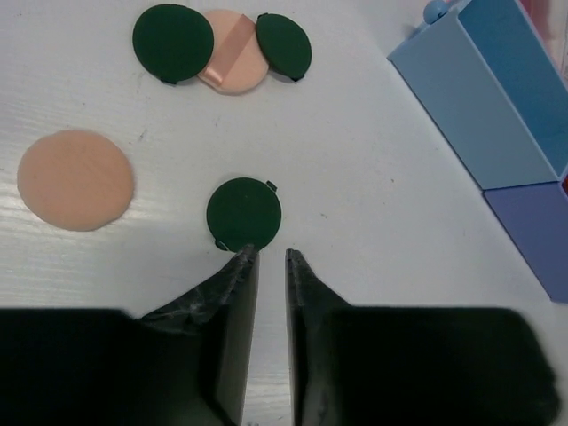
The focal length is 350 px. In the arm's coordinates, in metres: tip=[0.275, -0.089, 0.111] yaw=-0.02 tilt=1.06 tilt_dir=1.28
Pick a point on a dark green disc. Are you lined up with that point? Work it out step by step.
Dark green disc: pixel (243, 208)
Going straight down, the gripper lands at: (213, 255)
Error right in the image ≈ 0.018 m
Error up in the image ≈ 0.033 m
Image right, in the arm's axes = (cos(yaw), sin(yaw)) = (cos(-0.02), sin(-0.02)) = (1.000, -0.020)
Image up, in the arm's axes = (-sin(yaw), cos(yaw)) = (0.020, 1.000)
Move = error right × image right + error up × image up = 0.018 × (1.000, -0.020) + 0.033 × (0.020, 1.000) = (0.019, 0.033) m
Goal = tip + move = (0.275, -0.089) + (0.019, 0.033) = (0.294, -0.056) m
Distance to move = √(0.019² + 0.033²) = 0.038 m
Lined up (within 0.02 m)? 0.038 ≥ 0.02, so no
